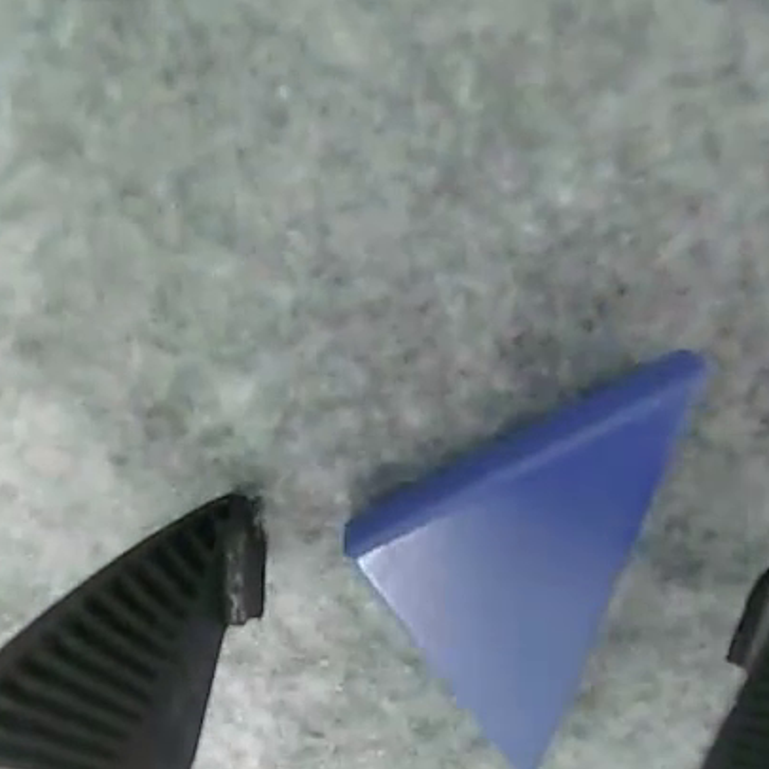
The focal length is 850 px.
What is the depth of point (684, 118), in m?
0.09
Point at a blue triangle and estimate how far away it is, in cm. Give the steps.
Location: (497, 555)
Edge pixels: (411, 485), (620, 571)
Apparent size = sqrt((620 - 411)**2 + (571 - 485)**2) = 226 px
True size ~ 2.8 cm
Distance = focal length * true size / apparent size = 850 * 2.8 / 226 = 10.5 cm
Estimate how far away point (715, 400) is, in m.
0.11
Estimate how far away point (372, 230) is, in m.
0.10
